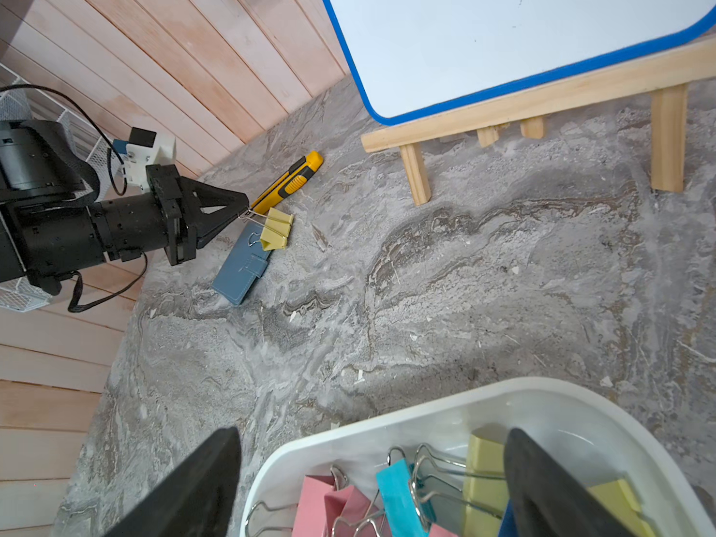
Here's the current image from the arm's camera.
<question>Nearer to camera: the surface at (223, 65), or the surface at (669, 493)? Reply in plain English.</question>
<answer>Closer: the surface at (669, 493)</answer>
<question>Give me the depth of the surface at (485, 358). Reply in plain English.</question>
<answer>23.7 cm from the camera.</answer>
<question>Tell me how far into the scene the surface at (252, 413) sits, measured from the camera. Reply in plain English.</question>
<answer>Depth: 36.7 cm.</answer>
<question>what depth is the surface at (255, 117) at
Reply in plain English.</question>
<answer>67.5 cm, roughly.</answer>
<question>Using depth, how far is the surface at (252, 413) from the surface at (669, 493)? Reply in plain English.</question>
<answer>Roughly 34.6 cm.</answer>
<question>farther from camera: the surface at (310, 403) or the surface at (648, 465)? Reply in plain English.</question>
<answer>The surface at (310, 403), I'd say.</answer>
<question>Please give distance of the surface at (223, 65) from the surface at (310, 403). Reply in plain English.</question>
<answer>Roughly 57.3 cm in a straight line.</answer>
